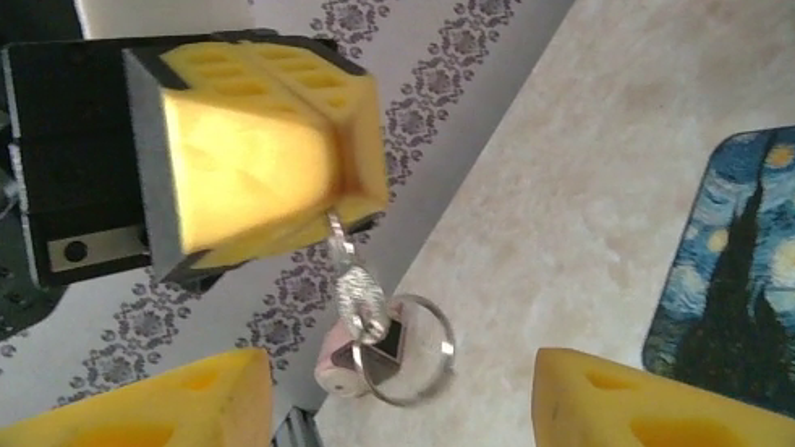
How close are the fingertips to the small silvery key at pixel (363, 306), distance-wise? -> roughly 31 mm
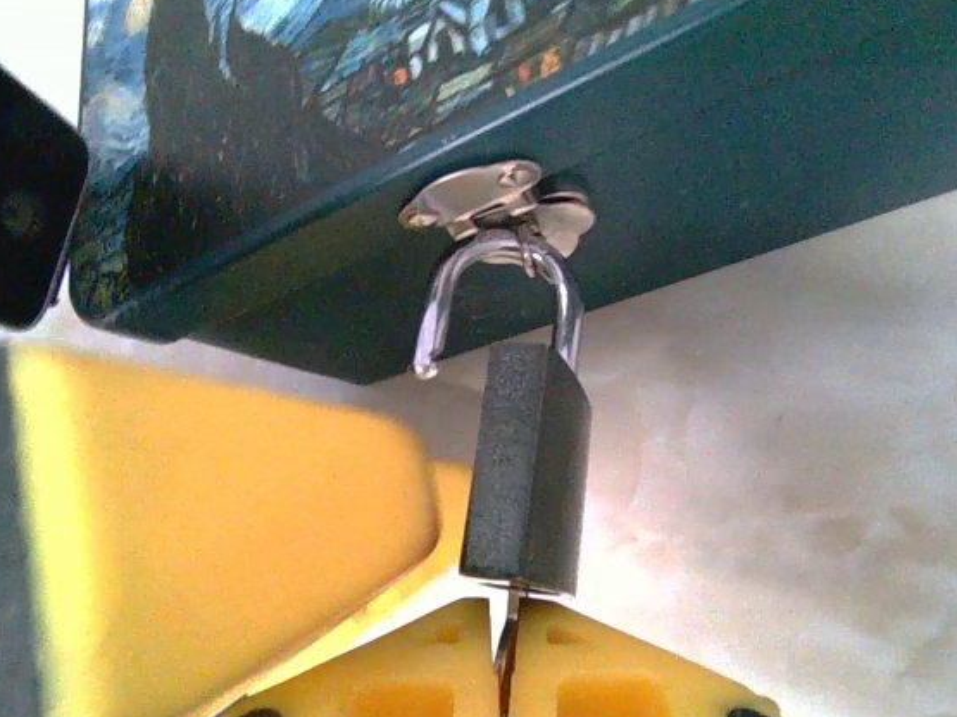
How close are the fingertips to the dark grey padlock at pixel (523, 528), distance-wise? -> roughly 25 mm
